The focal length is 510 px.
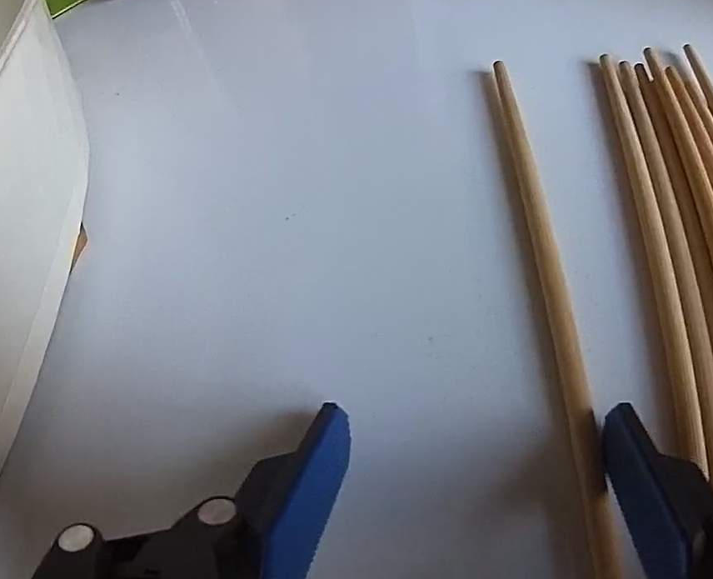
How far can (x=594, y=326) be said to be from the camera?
0.414 ft

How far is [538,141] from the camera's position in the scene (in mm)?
157

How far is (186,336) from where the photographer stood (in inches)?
5.98

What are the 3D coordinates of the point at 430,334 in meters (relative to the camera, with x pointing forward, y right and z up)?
(0.136, 0.020, -0.012)

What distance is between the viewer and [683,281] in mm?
121

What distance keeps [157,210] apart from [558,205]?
14.0 cm

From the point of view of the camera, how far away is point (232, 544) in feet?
0.242

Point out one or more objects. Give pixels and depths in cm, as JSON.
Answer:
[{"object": "white glossy tabletop", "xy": [310, 192], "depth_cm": 16.6}]

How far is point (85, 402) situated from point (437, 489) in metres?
0.116

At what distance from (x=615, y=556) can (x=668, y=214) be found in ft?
0.328

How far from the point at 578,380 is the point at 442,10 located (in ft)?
0.557

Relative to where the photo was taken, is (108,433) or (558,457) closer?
(558,457)

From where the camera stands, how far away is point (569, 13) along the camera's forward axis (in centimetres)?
18.6

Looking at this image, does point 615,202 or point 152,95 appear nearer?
point 615,202

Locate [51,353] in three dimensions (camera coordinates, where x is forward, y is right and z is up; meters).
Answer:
(0.162, -0.114, -0.023)

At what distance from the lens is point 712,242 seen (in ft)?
0.398

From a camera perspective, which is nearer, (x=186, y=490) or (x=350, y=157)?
(x=186, y=490)

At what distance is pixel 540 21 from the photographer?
18.6cm
